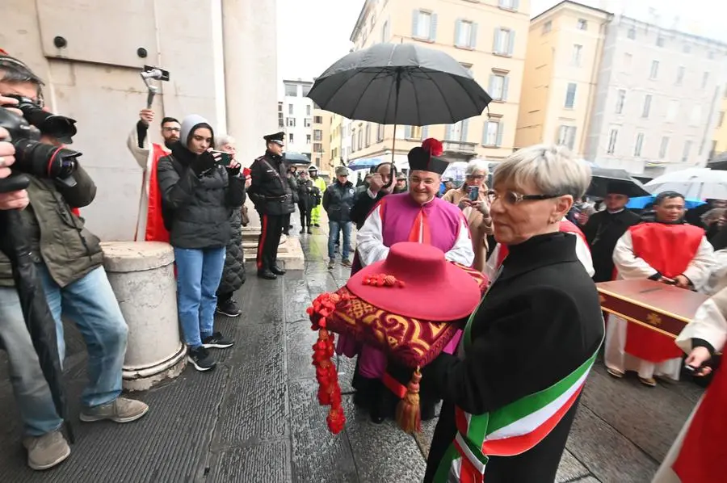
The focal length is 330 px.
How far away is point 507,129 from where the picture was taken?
89.8 feet

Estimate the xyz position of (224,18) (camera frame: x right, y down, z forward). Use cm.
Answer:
(-253, -408, 596)

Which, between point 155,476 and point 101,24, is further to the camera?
point 101,24

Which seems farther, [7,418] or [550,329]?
[7,418]

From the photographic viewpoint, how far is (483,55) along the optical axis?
26.2 meters

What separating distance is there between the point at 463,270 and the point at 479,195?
2.03 metres

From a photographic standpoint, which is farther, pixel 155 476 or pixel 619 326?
pixel 619 326

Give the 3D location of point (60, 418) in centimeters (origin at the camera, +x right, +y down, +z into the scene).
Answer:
(-175, 102, 188)

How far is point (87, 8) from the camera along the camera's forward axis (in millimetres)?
4004

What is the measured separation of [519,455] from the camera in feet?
4.01

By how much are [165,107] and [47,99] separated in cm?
126

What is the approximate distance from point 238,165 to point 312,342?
1948mm

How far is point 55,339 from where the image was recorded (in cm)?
159

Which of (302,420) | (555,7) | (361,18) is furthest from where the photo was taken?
(361,18)

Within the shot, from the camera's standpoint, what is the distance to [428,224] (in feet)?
8.70

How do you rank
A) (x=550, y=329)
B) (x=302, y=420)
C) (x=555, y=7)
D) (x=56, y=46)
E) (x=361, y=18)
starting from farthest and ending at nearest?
(x=361, y=18) > (x=555, y=7) > (x=56, y=46) > (x=302, y=420) > (x=550, y=329)

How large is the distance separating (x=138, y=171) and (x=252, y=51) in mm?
3334

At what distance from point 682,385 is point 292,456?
12.6 feet

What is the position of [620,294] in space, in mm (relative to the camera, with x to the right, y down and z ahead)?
(1926, 396, 2441)

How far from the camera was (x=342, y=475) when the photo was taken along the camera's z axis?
201 cm

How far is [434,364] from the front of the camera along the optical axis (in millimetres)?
1204

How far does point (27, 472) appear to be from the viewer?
1.84 meters

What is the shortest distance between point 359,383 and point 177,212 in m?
2.07
